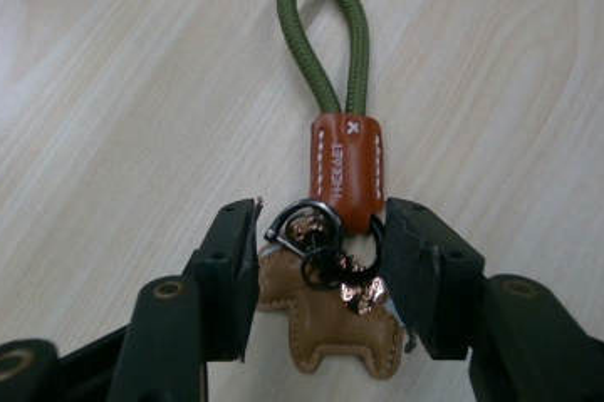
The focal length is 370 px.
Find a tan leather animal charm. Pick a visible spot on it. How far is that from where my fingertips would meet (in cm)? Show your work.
Where the fingertips would meet: pixel (323, 225), depth ≈ 11.4 cm
Tan leather animal charm: pixel (329, 330), depth ≈ 11.6 cm
Ahead = object depth - fingertip depth = 11.6 - 11.4 = 0.2 cm
Right of the fingertips ≈ 0.2 cm
Down from the fingertips ≈ 3.4 cm
Distance = √(ahead² + right² + down²) = √(0.2² + 0.2² + 3.4²) = 3.4 cm
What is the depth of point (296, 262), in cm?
11.9
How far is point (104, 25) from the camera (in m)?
0.152
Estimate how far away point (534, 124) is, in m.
0.129
